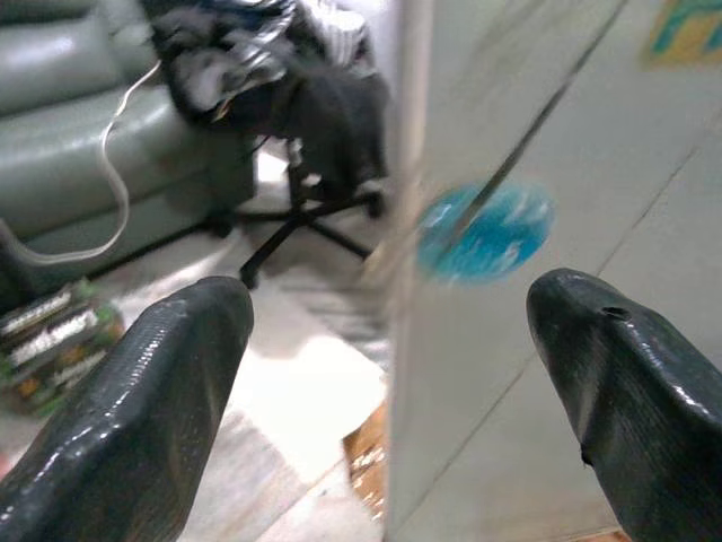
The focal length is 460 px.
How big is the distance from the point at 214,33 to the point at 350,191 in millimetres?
382

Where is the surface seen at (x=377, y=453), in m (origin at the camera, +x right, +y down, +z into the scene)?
(0.027, 0.353, 0.875)

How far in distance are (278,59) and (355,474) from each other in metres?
0.793

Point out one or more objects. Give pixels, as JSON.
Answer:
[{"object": "round blue sticker", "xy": [485, 232]}]

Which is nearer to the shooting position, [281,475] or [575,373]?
[575,373]

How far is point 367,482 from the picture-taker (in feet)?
2.766

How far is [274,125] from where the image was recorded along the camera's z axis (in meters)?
0.937

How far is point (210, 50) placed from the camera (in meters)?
0.849

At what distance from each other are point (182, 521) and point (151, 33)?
1.000m

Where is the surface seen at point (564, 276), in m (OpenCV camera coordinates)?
(0.040, 0.001, 0.091)

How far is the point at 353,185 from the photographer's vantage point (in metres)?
0.947

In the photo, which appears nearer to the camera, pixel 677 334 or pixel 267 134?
pixel 677 334

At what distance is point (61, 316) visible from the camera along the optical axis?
947mm

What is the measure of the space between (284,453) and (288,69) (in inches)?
28.95

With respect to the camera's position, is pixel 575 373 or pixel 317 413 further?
pixel 317 413

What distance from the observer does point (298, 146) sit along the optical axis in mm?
953

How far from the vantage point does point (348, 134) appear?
0.905 metres

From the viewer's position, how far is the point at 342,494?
2.725 ft
